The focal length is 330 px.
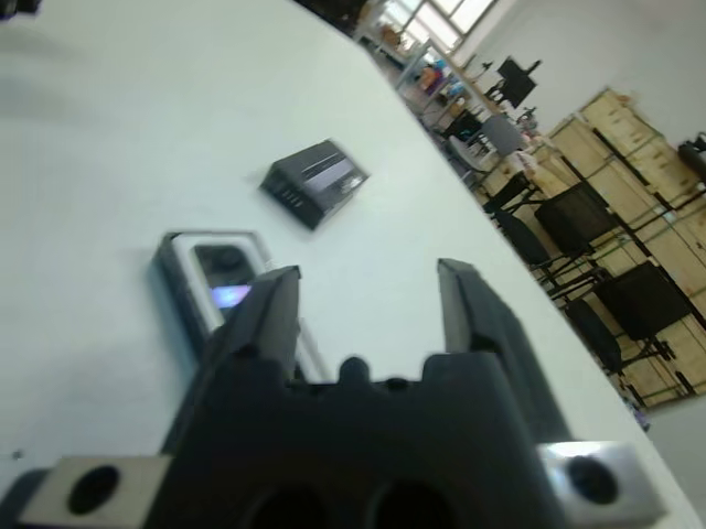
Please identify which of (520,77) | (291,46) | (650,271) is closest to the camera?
(291,46)

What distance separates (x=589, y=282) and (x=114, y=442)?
8.835ft

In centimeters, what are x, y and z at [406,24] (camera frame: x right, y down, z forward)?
(53.5, -325.2, 409.6)

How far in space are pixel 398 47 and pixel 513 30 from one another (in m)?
1.313

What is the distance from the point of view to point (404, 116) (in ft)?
2.328

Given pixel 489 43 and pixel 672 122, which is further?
pixel 489 43

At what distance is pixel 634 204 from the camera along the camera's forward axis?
2.418m

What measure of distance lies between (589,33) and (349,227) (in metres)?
4.259

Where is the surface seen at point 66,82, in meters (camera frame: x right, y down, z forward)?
(-0.181, -0.122, 0.191)

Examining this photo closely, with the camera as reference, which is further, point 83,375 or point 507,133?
point 507,133

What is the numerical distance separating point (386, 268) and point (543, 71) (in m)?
4.265

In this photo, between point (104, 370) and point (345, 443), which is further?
point (104, 370)

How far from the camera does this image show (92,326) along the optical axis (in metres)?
0.131

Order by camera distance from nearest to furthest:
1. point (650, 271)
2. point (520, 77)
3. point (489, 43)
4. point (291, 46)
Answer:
point (291, 46) < point (650, 271) < point (520, 77) < point (489, 43)

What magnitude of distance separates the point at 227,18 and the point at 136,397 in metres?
0.479

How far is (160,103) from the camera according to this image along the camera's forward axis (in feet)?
0.777

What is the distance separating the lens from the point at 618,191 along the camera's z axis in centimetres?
250.5

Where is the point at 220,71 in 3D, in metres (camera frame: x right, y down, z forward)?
(-0.141, -0.207, 0.318)

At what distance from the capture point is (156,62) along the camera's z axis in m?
0.260

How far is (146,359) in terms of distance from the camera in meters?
0.138

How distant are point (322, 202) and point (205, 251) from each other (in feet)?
0.365

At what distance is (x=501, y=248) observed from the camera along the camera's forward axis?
0.608 m

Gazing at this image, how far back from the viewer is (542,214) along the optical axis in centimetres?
245.6
